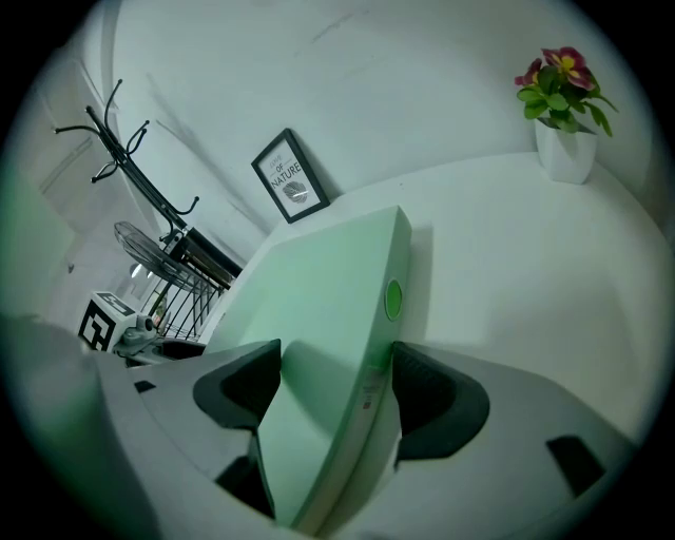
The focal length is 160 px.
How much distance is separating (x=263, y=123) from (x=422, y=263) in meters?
0.444

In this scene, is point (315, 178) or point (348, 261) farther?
point (315, 178)

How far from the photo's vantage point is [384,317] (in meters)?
0.090

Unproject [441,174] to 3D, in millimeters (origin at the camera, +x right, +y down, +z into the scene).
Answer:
(171, -150, 214)

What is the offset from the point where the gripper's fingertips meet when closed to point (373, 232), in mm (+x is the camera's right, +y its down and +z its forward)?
(34, -77, 8)

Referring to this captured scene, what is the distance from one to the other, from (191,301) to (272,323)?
169.75 inches

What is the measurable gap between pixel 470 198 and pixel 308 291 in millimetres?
215

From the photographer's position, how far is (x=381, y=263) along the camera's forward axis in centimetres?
10.0

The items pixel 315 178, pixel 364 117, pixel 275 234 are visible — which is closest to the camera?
pixel 364 117

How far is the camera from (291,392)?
7.5cm

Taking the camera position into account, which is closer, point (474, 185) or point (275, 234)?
point (474, 185)

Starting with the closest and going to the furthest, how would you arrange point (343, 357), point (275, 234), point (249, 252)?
point (343, 357) → point (275, 234) → point (249, 252)

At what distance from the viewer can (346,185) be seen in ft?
1.159

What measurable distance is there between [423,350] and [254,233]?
2.641 ft

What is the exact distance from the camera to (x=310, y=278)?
4.69 inches

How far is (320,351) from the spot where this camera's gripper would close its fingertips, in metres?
0.022

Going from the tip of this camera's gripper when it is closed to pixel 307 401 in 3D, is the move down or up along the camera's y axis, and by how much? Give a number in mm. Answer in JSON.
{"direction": "down", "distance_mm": 18}

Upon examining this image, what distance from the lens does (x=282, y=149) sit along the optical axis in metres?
0.314

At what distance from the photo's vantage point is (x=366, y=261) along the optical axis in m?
0.105

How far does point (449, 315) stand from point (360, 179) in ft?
1.059

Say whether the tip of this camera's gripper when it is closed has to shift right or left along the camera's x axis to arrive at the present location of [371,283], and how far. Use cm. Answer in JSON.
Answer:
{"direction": "right", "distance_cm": 2.8}

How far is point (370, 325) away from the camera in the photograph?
0.265 ft

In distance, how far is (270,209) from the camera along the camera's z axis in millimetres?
527

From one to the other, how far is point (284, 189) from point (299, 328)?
0.393m

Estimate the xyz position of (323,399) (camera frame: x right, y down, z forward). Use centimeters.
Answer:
(-0.7, 6.7, 6.6)

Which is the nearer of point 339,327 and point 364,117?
point 339,327

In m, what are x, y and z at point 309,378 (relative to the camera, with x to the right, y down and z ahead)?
(-0.015, 0.062, 0.077)
